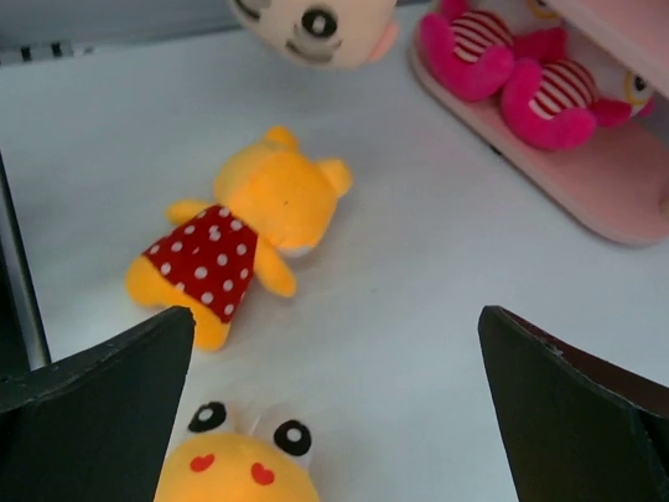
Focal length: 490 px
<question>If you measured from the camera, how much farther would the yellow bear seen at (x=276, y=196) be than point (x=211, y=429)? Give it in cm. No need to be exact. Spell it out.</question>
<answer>Six centimetres.</answer>
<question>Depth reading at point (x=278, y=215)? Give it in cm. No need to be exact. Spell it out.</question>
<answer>Forty centimetres.</answer>
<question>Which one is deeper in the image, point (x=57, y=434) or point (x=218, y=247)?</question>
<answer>Point (x=218, y=247).</answer>
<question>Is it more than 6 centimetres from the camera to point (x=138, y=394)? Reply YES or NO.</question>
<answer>YES.</answer>
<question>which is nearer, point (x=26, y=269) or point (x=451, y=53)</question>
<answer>Point (x=26, y=269).</answer>
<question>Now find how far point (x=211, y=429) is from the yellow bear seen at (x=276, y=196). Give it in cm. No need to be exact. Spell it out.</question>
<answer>Eighteen centimetres.</answer>
